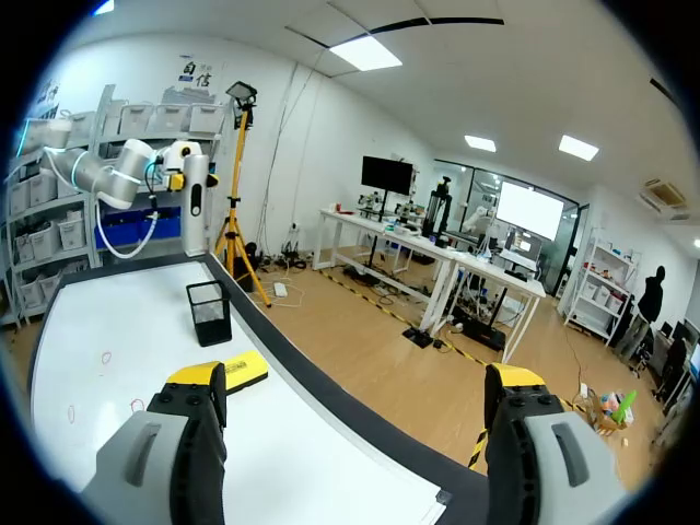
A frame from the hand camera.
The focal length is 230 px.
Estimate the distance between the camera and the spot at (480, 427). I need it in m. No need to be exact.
1.0 m
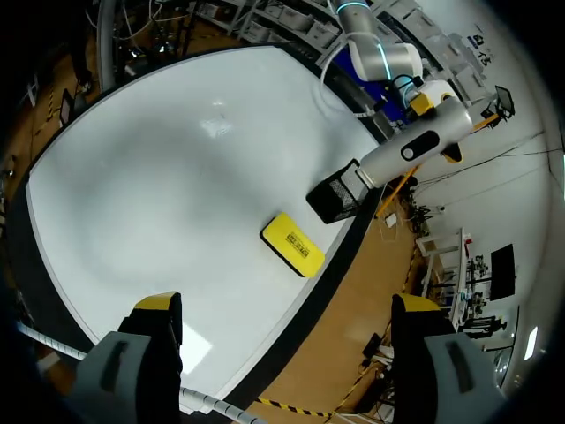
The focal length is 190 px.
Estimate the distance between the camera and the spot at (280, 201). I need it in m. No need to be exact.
0.3 m
